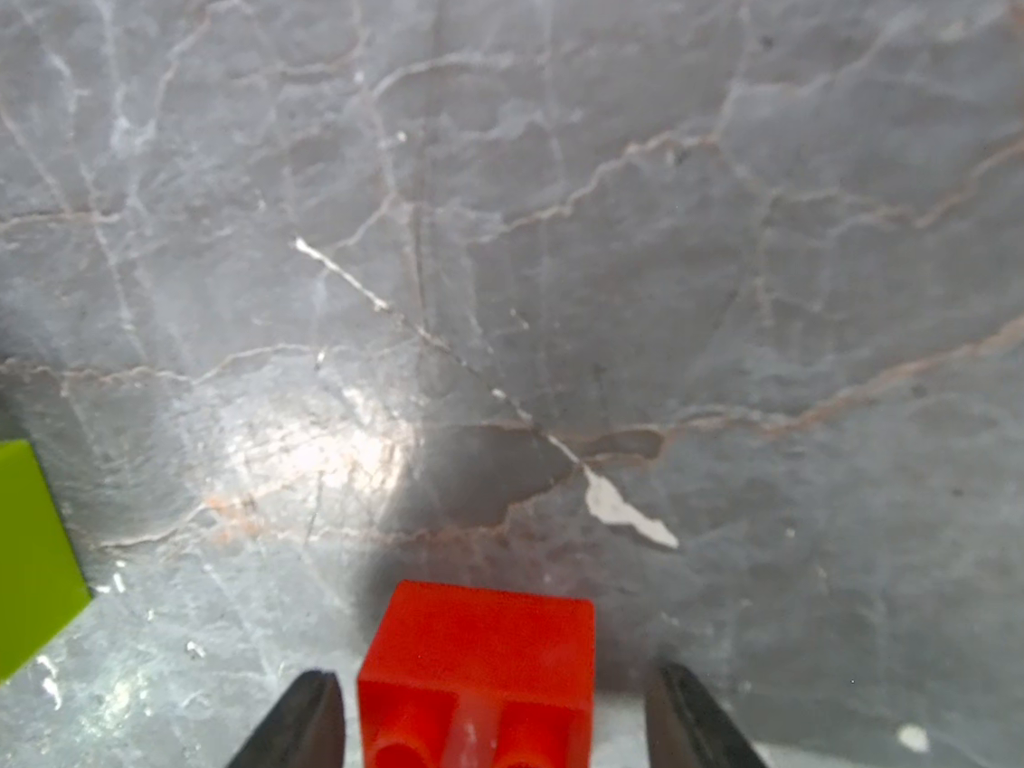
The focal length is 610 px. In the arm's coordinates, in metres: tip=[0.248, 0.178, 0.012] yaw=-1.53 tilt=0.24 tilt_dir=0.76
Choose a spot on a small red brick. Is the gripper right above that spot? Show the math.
Small red brick: pixel (479, 703)
Spot straight below the gripper: (497, 698)
Error right in the picture ≈ -0.001 m
Error up in the picture ≈ 0.010 m
Picture right, in the arm's axes = (cos(yaw), sin(yaw)) = (cos(-1.53), sin(-1.53)) = (0.041, -0.999)
Picture up, in the arm's axes = (-sin(yaw), cos(yaw)) = (0.999, 0.041)
Move = error right × picture right + error up × picture up = -0.001 × (0.041, -0.999) + 0.010 × (0.999, 0.041) = (0.010, 0.001) m
Target = tip + move = (0.248, 0.178) + (0.010, 0.001) = (0.258, 0.179) m
Distance to move = √(0.010² + 0.001²) = 0.010 m
Lined up (within 0.02 m)? 0.010 < 0.02, so yes
